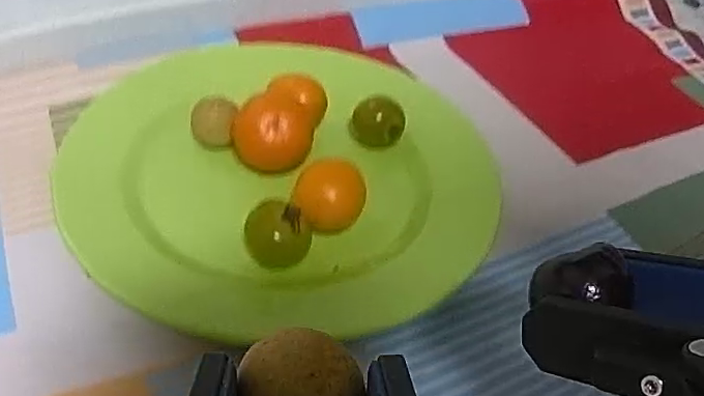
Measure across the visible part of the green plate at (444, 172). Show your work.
True size ≈ 21.4 cm
Edge pixels: (52, 204), (500, 179)
Size in pixels = √((500 - 52)² + (204 - 179)²) = 449 px
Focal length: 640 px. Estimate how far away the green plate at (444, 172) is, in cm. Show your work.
Distance from the camera = focal length × true size / size in pixels = 640 × 21.4 / 449 = 30.5 cm
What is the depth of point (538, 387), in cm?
24.1
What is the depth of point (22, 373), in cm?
23.2
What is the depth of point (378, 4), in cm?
44.1
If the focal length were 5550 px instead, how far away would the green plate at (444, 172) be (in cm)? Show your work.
Distance from the camera = focal length × true size / size in pixels = 5550 × 21.4 / 449 = 264.5 cm
